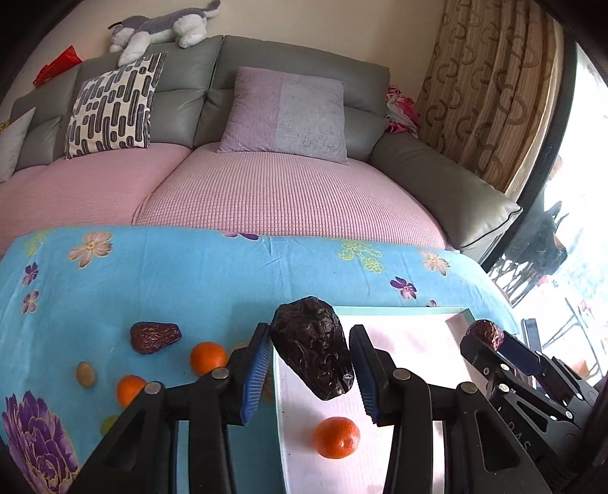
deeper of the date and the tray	The tray
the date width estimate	3.2 centimeters
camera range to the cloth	25.8 centimeters
